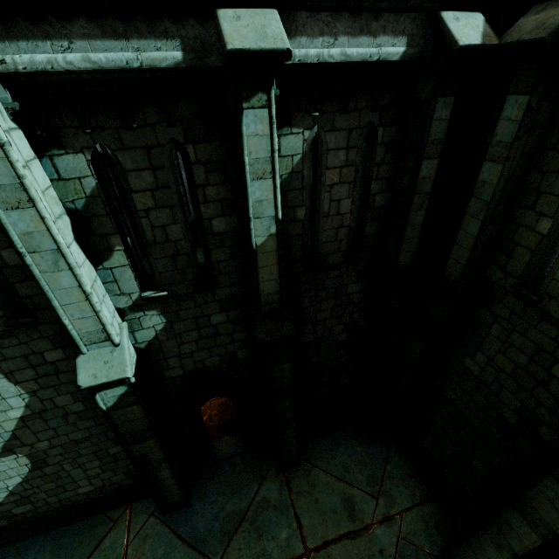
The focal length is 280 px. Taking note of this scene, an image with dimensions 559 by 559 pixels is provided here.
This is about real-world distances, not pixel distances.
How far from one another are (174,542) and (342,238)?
857 cm

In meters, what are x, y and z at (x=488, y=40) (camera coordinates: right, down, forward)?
(2.87, -3.27, 3.83)

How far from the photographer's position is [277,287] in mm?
5492

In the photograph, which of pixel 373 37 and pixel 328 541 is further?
pixel 328 541

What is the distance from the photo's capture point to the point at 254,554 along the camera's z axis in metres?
6.81

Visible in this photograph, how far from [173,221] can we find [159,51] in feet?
7.32

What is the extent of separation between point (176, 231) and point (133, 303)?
67.5 inches

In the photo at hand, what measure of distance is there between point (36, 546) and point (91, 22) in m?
11.2

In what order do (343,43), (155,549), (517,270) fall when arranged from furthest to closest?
(155,549) > (517,270) > (343,43)

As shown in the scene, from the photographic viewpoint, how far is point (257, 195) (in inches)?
173

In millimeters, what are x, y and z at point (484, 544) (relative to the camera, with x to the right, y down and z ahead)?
(4079, 5279, 5566)

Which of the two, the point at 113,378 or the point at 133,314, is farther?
the point at 133,314

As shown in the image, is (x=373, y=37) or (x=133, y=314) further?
(x=133, y=314)

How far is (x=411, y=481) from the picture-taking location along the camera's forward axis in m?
7.91

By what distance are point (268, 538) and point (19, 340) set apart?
7.27 meters

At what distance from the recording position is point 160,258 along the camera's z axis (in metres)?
4.96

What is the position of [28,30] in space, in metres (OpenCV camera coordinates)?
(-2.66, -2.65, 2.96)

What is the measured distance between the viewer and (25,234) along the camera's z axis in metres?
3.75

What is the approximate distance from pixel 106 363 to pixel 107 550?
573 centimetres

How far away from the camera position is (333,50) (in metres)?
3.83

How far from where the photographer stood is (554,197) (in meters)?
4.27

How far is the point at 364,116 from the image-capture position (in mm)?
4672

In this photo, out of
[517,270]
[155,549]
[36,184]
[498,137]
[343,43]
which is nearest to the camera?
[36,184]
